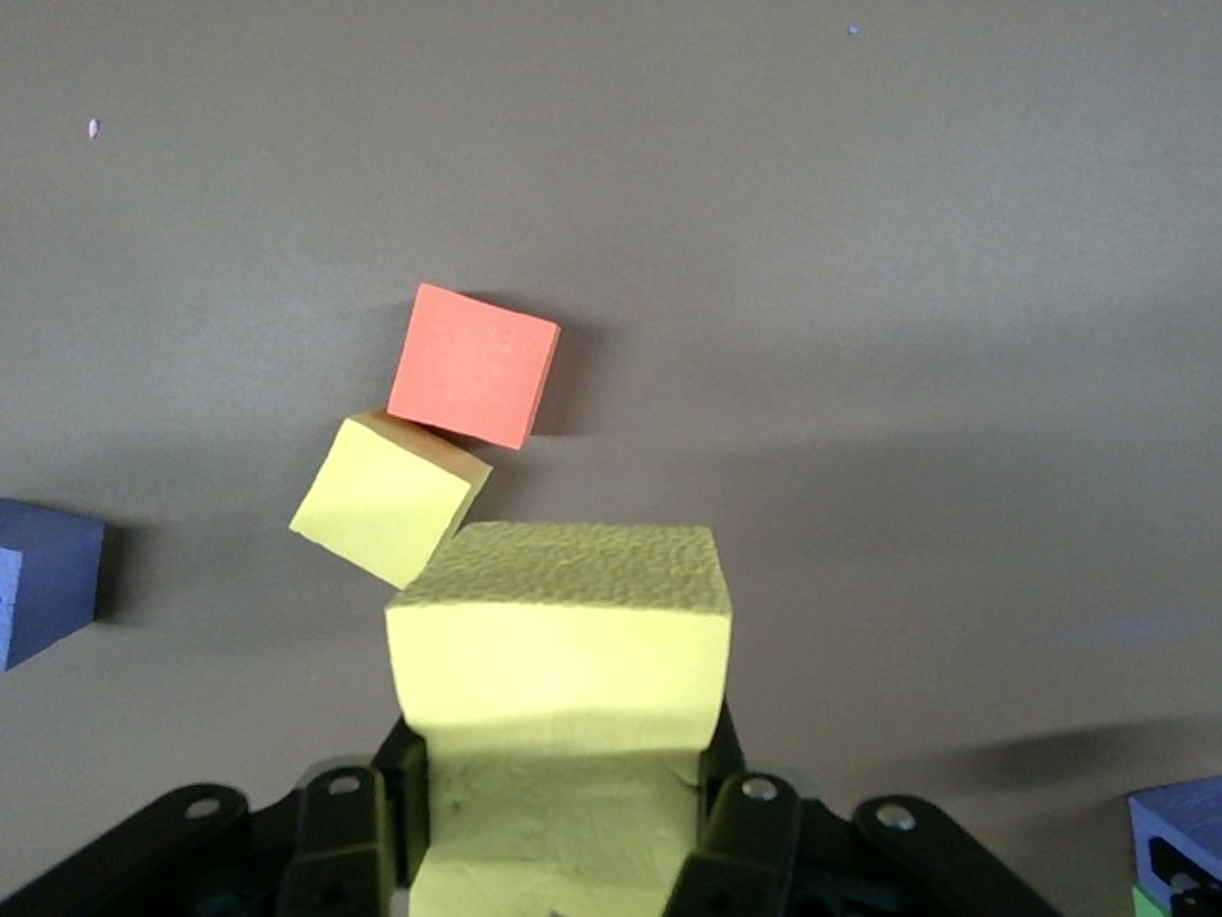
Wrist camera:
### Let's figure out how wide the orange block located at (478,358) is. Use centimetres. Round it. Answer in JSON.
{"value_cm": 6}

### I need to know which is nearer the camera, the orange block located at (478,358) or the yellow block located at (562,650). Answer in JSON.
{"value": "yellow block"}

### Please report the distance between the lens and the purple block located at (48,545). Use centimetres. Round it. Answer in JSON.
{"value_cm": 35}

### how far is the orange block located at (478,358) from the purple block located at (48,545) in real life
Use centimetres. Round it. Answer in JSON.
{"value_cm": 23}

